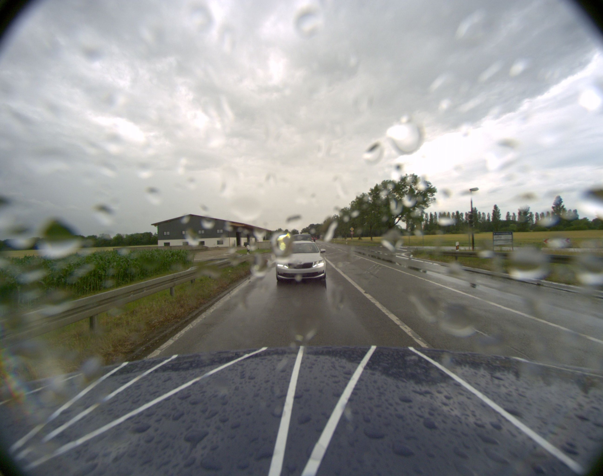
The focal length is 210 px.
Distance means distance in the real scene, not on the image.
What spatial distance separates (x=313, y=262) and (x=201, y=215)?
2570 inches

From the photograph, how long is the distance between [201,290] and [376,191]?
3853 cm

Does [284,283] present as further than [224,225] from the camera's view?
No

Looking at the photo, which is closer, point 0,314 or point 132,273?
point 0,314

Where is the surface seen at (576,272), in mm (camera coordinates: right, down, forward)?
(9985, 1167, 7724)

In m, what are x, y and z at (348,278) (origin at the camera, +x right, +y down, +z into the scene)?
(1.79, 1.48, 8.31)

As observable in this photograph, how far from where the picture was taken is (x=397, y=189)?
40232 mm

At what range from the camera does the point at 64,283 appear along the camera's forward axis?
8924 millimetres

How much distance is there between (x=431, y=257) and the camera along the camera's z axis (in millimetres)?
14991

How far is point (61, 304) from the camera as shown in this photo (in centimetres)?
868

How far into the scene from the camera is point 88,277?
1018cm

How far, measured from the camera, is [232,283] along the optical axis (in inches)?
303

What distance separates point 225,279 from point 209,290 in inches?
70.1

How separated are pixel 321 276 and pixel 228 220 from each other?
6258 centimetres

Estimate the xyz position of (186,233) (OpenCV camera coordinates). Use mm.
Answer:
(-35960, -2291, 65416)

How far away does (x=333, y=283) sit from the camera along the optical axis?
751 cm

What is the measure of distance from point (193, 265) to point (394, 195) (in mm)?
33266

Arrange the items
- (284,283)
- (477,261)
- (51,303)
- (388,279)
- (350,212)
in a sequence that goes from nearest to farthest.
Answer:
(284,283) < (388,279) < (51,303) < (477,261) < (350,212)

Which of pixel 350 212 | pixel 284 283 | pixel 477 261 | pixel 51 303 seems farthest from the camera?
pixel 350 212

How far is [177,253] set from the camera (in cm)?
1872

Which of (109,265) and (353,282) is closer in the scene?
(353,282)

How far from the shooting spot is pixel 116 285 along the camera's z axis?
11621 mm

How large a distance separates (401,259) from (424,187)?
2770cm
